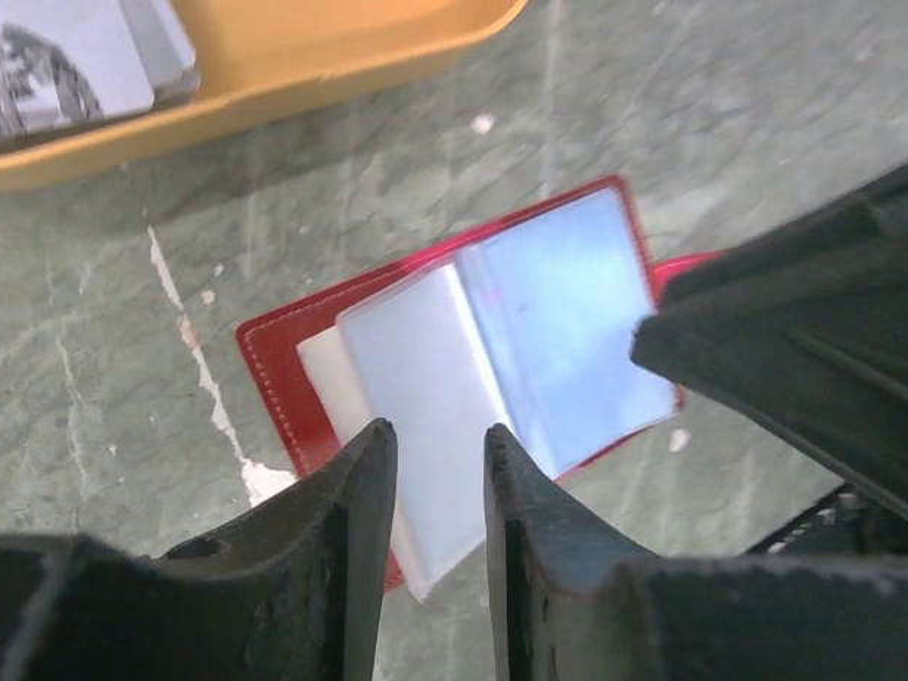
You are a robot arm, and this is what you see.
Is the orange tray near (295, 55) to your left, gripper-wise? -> Yes
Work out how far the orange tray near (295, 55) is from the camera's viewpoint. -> 19.2 cm, roughly.
